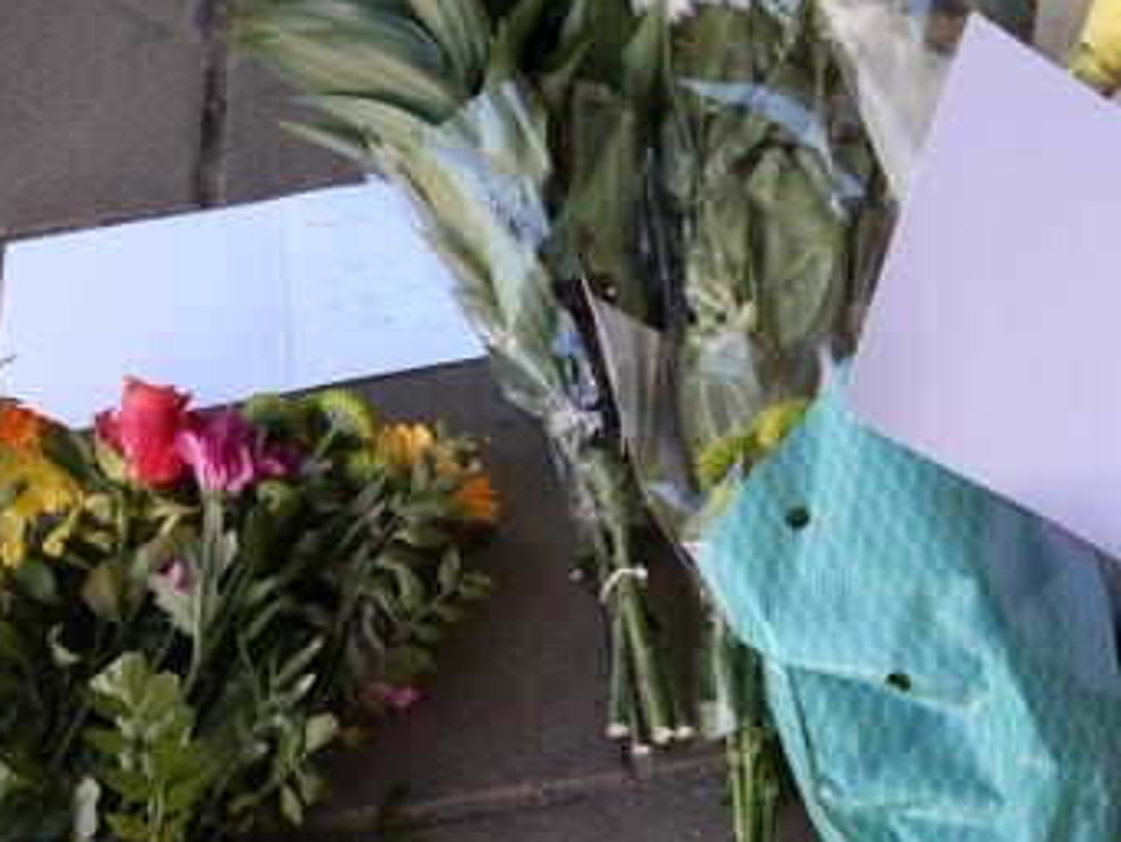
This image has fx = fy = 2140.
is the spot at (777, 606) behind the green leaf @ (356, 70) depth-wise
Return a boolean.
false

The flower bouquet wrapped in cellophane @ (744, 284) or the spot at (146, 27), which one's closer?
the flower bouquet wrapped in cellophane @ (744, 284)

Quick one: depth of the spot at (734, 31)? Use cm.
94.4 centimeters

